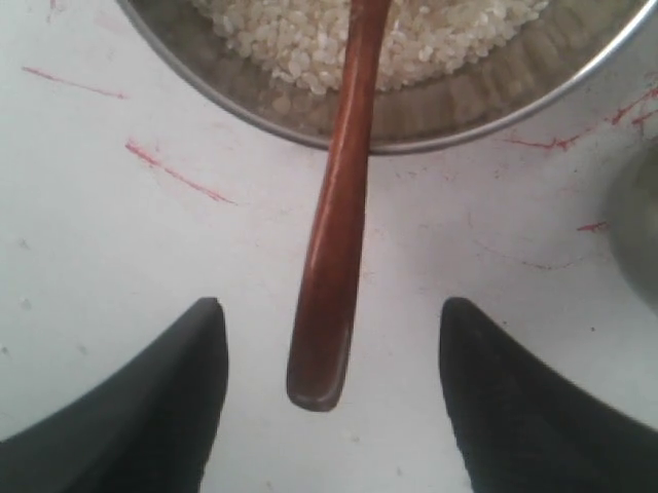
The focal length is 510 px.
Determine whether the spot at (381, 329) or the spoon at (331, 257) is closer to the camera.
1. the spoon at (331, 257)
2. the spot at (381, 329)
1
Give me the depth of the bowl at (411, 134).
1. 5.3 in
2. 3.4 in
1
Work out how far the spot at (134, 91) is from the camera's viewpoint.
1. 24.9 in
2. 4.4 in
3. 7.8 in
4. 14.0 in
3
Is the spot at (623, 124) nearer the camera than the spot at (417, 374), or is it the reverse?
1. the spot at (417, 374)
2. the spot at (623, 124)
2
